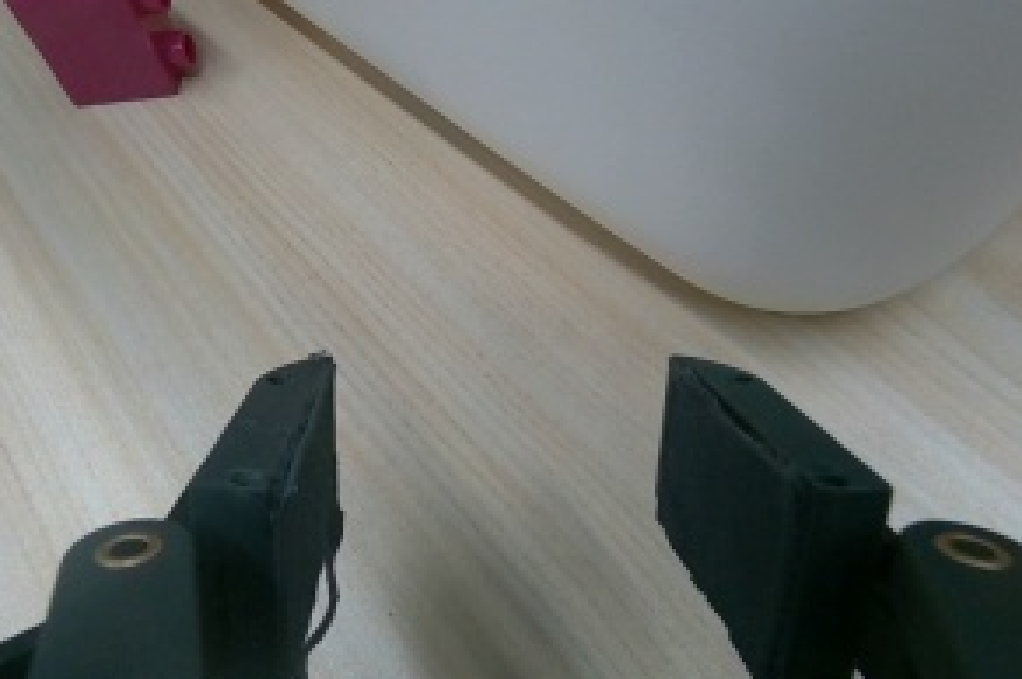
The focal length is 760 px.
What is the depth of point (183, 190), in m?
0.177
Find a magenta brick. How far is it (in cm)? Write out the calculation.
Position in the image: (103, 12)
Edges: (19, 24), (169, 24)
Size in pixels = 169 - 19 = 150 px
Actual size ≈ 3.4 cm
Depth = focal length × actual size / size in pixels = 760 × 3.4 / 150 = 17.2 cm
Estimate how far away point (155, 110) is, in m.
0.194
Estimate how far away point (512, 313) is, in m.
0.148
